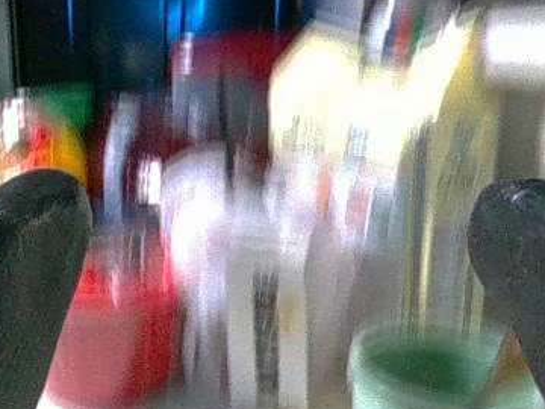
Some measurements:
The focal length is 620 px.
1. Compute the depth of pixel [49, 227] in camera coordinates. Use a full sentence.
The camera sees pixel [49, 227] at a depth of 8.1 cm.
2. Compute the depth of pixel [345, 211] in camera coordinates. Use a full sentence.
The camera sees pixel [345, 211] at a depth of 38.2 cm.
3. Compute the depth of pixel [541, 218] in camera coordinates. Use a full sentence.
The camera sees pixel [541, 218] at a depth of 8.6 cm.
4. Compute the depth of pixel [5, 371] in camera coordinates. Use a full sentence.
The camera sees pixel [5, 371] at a depth of 6.8 cm.
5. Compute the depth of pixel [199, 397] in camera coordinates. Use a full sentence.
The camera sees pixel [199, 397] at a depth of 37.8 cm.
